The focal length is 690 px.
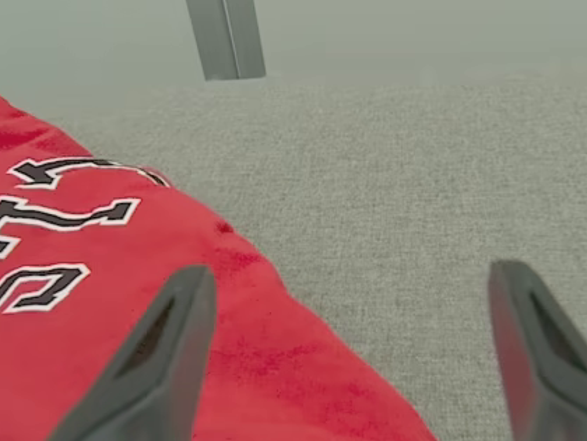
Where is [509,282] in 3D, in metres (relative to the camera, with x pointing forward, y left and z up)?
(0.097, -0.031, -0.009)

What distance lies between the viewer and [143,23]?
30.09 inches

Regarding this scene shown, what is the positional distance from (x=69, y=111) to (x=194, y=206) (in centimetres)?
21.6

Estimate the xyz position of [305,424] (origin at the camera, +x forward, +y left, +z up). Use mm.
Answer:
(177, -3, -53)

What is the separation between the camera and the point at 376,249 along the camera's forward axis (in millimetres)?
268

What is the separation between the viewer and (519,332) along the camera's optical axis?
8.9 centimetres

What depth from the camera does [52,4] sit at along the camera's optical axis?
767 millimetres

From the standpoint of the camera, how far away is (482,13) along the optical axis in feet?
2.27

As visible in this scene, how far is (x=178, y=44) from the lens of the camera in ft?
2.53

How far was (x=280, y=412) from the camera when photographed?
0.590 ft

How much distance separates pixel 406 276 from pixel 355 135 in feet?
0.39

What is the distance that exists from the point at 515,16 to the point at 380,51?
0.14m

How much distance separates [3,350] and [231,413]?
83mm

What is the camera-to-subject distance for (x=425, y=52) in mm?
727

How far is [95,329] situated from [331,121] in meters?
0.20

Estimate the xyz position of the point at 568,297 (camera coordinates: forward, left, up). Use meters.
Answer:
(0.234, -0.095, -0.027)

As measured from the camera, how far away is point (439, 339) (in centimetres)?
22.6

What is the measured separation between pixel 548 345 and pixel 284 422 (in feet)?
0.34
